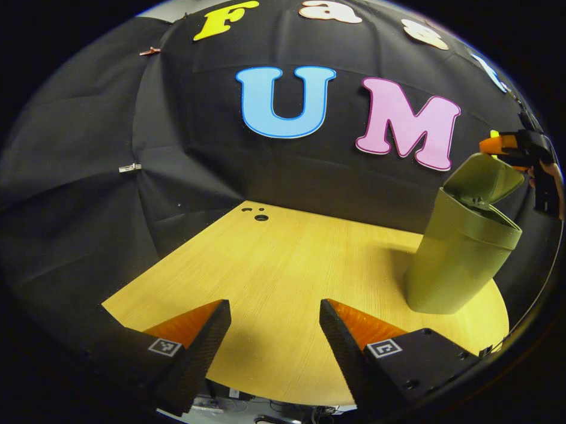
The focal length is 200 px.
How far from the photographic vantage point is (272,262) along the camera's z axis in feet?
1.650

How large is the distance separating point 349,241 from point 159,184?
0.807m

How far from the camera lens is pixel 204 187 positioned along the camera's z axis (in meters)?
0.797

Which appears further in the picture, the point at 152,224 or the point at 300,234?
the point at 152,224

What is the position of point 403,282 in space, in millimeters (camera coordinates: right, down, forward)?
(339, 218, 424)

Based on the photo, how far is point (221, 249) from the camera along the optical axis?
0.541 metres

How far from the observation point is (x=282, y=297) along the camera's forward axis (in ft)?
1.280

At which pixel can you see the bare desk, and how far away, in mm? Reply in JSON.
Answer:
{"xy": [278, 267], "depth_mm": 489}

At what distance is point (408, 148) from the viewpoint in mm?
497

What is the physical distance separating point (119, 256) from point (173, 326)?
2.657ft

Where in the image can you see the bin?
(458, 249)

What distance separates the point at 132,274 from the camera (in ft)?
2.105

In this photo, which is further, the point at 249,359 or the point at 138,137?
the point at 138,137

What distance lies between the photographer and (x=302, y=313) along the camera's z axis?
1.143 ft

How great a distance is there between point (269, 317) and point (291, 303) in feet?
0.211

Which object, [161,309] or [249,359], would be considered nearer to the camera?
[249,359]

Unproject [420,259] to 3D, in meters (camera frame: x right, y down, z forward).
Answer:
(0.337, 0.128, 0.367)

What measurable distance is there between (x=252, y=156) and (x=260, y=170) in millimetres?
65

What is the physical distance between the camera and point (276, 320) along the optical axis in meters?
0.327
